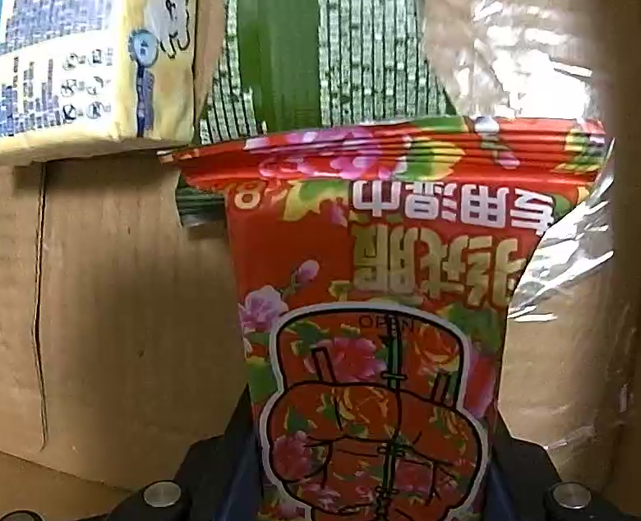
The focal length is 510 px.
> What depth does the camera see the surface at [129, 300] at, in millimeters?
Approx. 168 mm
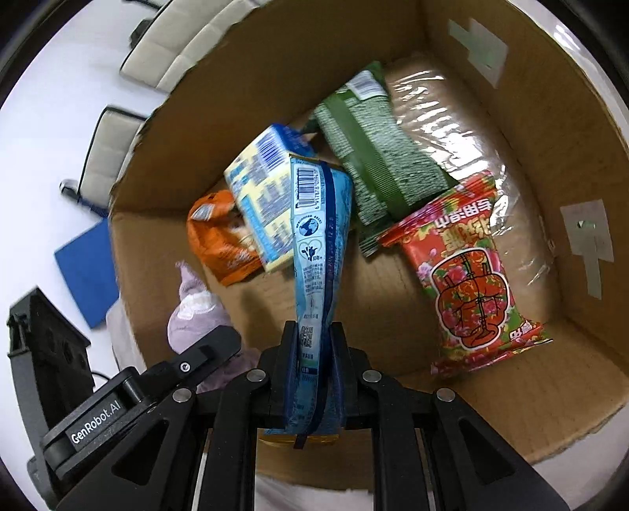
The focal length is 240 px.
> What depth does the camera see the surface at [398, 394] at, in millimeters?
Approx. 67 mm
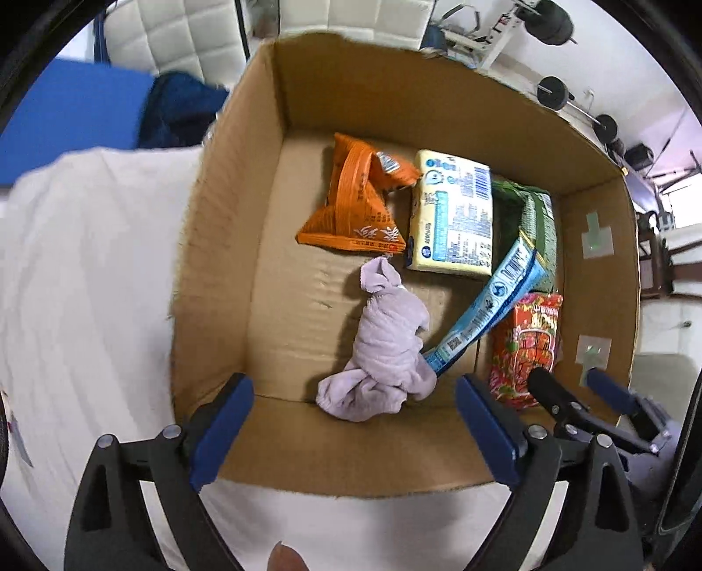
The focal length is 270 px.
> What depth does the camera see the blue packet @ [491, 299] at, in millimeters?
Approx. 184 mm
